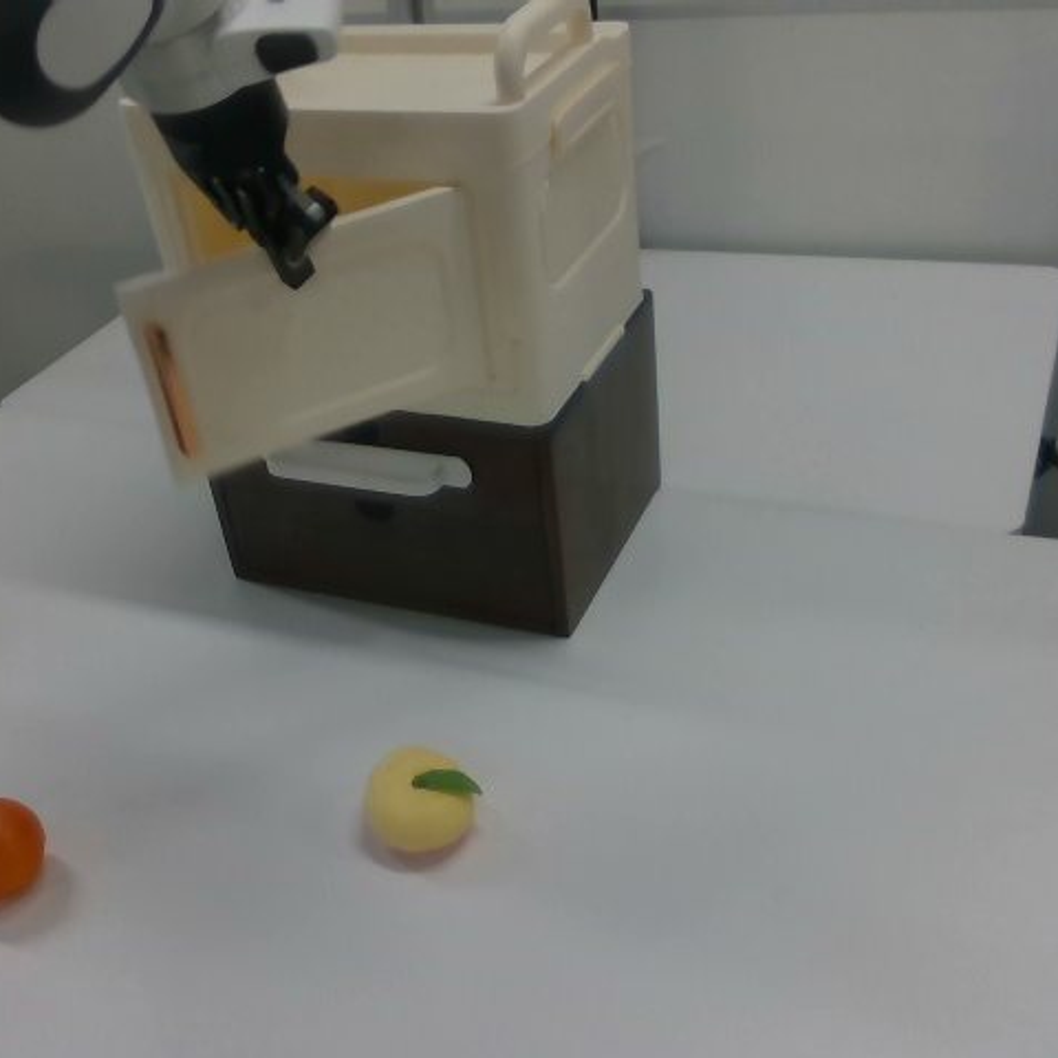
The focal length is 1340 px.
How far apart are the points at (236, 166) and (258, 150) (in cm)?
1.6
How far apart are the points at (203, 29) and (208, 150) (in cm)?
8.1
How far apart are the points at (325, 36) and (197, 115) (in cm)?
8.9
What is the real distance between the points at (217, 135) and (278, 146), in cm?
4.2
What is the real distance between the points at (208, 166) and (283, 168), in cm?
4.6
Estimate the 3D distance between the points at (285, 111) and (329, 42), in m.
0.077
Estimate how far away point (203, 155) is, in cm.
76.5
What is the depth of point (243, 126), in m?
0.755
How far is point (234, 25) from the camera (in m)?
0.700
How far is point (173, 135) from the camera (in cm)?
76.2
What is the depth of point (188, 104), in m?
0.726
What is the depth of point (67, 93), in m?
0.629
